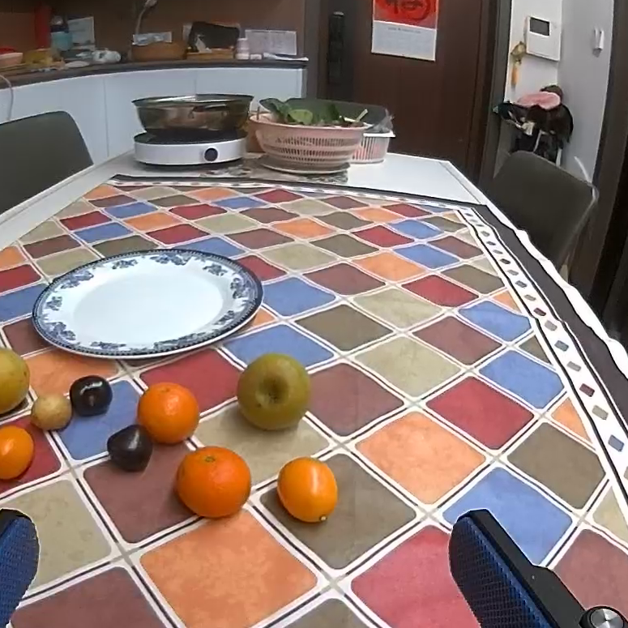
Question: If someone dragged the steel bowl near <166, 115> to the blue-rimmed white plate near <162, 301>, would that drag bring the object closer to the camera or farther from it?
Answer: closer

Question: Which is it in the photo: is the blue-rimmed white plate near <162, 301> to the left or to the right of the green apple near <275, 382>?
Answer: left

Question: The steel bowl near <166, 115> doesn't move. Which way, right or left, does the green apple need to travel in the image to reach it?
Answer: left

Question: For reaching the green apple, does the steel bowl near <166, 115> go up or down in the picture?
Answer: down

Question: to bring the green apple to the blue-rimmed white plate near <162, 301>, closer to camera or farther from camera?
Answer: farther

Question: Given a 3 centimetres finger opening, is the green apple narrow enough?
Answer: No.

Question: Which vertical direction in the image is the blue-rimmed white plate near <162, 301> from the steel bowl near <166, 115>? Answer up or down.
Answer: down

